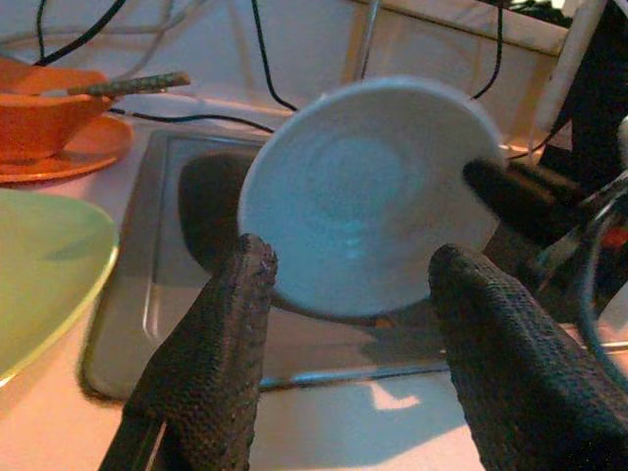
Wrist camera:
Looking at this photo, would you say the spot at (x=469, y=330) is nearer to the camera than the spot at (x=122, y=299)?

Yes

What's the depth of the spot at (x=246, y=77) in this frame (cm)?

52.9 centimeters

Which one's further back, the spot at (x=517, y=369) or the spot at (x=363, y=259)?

The spot at (x=363, y=259)

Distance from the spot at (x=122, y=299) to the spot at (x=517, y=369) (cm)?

18.0 centimeters

